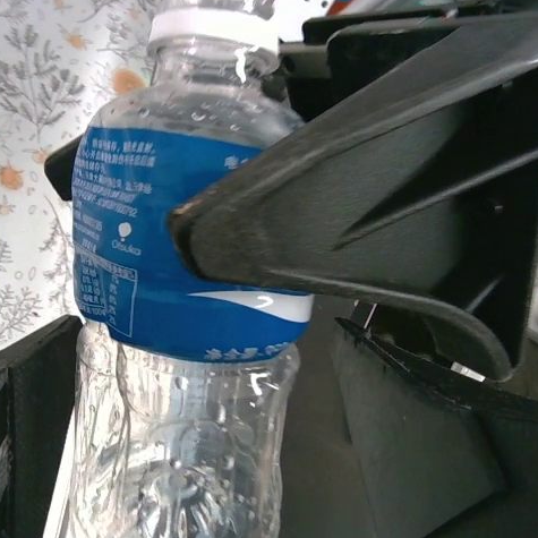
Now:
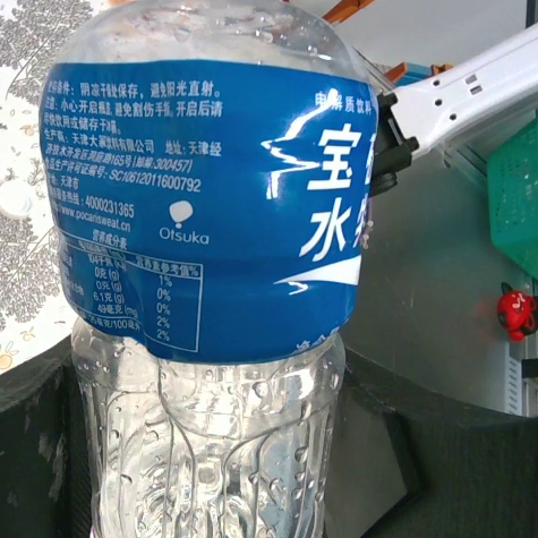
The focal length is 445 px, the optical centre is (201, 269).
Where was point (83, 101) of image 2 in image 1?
moved
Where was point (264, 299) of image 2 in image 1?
moved
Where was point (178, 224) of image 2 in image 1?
moved
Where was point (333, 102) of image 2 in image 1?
moved
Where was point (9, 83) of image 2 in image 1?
out of view
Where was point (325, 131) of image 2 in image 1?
moved
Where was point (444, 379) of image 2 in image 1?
hidden
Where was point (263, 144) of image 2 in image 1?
moved
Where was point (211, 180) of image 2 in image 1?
moved
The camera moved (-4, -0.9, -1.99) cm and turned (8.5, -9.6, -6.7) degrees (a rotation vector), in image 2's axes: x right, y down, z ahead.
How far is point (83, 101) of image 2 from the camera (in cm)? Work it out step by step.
In image 1: it moved, so can't triangulate
Depth by eye: about 7.0 cm
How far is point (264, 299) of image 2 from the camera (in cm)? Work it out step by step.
In image 1: it moved, so can't triangulate
Depth by eye: about 7.3 cm
